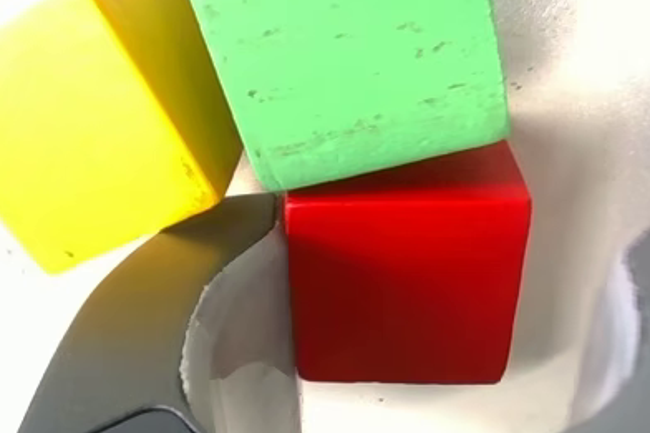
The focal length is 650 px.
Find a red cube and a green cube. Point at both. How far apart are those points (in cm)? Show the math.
Red cube: at (408, 286), depth: about 11.1 cm
Green cube: at (347, 20), depth: about 9.1 cm
Difference in the image plane: about 4.0 cm
Depth difference = 11.1 - 9.1 = 2.0 cm
Distance = sqrt(difference in the image plane^2 + depth difference^2) = sqrt(4.0^2 + 2.0^2) = 4.5 cm
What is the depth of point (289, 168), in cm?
10.4
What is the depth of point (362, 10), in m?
0.090
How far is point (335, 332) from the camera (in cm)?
11.7
